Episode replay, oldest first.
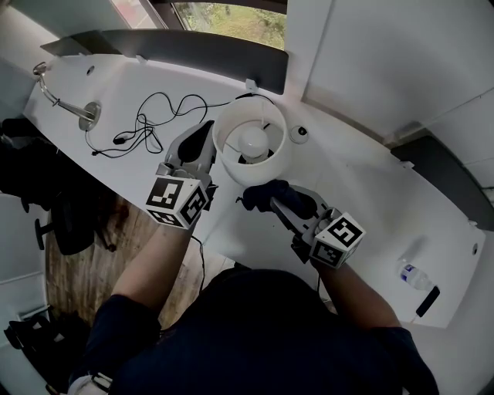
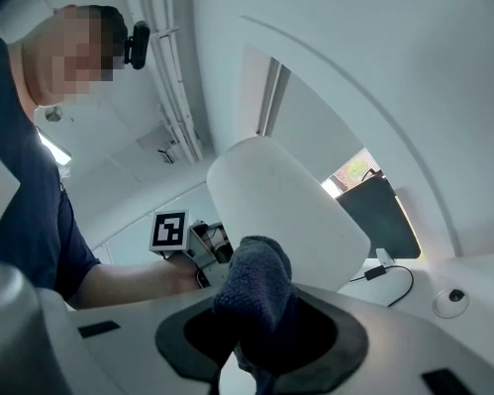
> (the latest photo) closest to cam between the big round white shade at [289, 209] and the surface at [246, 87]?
Weighing the big round white shade at [289, 209] against the surface at [246, 87] for camera distance, the nearer is the big round white shade at [289, 209].
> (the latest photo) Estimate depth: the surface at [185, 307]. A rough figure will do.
The surface at [185, 307] appears at a camera distance of 7 centimetres.
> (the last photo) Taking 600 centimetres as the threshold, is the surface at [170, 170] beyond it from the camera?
No.
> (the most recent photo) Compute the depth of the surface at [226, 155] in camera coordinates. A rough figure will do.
The scene depth at the surface at [226, 155] is 17 centimetres.
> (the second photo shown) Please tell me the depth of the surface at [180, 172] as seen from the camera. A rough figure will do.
The image puts the surface at [180, 172] at a depth of 271 centimetres.
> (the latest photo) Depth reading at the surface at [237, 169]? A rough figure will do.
The surface at [237, 169] is at a depth of 16 centimetres.
